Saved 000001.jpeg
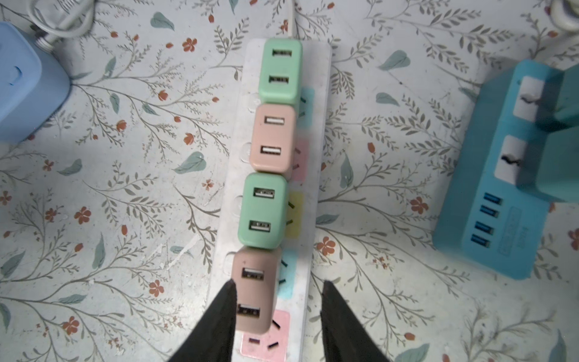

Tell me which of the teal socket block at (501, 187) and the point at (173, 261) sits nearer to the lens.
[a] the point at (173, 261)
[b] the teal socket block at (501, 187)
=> b
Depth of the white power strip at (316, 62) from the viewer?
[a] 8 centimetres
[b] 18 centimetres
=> b
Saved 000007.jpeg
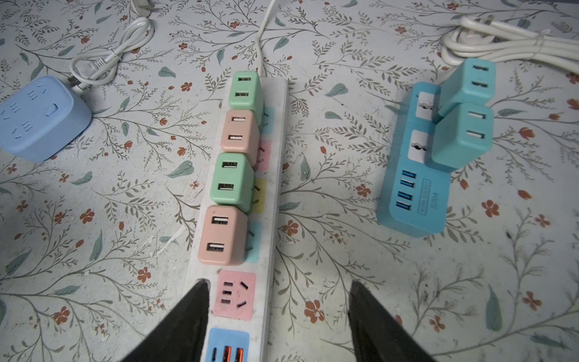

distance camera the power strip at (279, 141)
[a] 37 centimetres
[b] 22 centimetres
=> b
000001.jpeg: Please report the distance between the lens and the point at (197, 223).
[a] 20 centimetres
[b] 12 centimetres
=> a
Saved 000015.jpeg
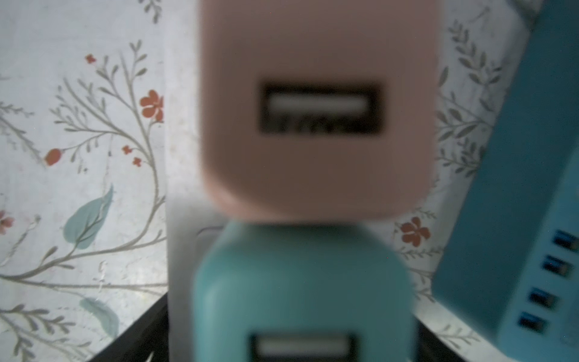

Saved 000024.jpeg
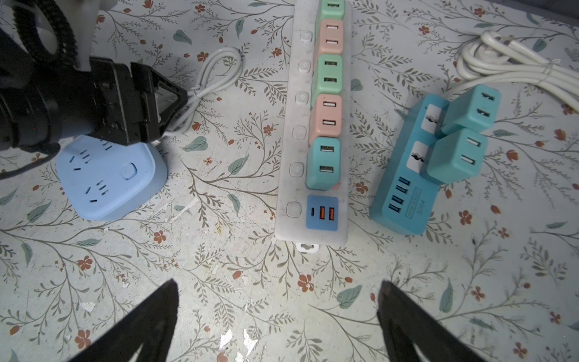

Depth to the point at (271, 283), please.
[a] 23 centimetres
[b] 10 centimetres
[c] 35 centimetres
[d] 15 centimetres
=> a
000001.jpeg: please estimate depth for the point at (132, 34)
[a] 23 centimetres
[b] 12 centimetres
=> a
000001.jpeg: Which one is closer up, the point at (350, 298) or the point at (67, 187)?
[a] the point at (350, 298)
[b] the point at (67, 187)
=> a
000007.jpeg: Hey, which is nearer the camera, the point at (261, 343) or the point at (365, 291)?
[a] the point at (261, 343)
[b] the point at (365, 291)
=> b
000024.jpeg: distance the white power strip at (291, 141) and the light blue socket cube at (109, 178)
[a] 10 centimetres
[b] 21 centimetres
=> b
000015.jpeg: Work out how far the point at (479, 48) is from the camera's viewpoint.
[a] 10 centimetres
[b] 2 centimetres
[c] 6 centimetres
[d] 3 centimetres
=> a
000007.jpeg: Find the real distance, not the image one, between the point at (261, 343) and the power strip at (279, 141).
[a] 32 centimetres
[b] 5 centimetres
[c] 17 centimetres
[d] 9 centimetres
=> c
